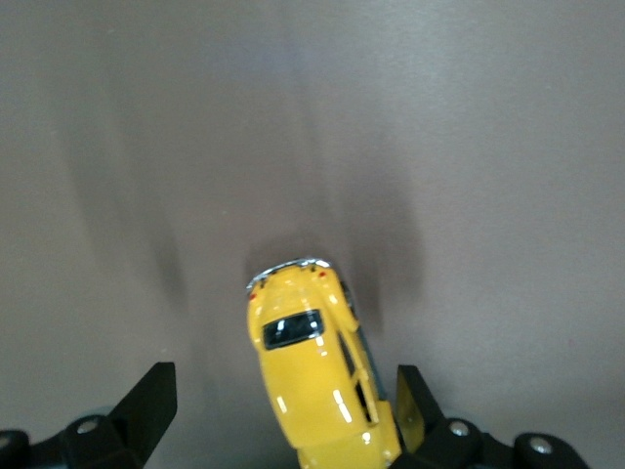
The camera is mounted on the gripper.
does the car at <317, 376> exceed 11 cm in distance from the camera Yes.
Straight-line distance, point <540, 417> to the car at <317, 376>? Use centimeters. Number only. 11.2
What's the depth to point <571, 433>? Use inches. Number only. 6.8
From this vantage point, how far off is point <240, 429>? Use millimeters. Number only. 195
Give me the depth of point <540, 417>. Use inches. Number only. 6.9
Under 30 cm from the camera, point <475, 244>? Yes.
